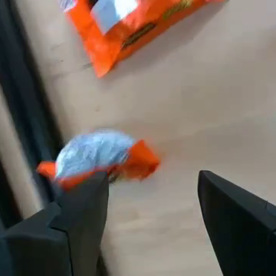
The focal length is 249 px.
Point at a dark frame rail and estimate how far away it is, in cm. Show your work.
Position in the image: (17, 107)
Endpoints: (6, 102), (44, 89)
Size in the image = √((44 − 6)² + (102 − 89)²) = 40 px
Physical size ≈ 2.5 cm
Distance = focal length × physical size ÷ size in the image = 249 × 2.5 ÷ 40 = 15.6 cm
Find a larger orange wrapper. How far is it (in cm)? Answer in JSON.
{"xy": [132, 19], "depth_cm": 13.2}
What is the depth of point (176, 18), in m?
0.14
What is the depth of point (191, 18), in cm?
13.7
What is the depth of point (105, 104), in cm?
15.7
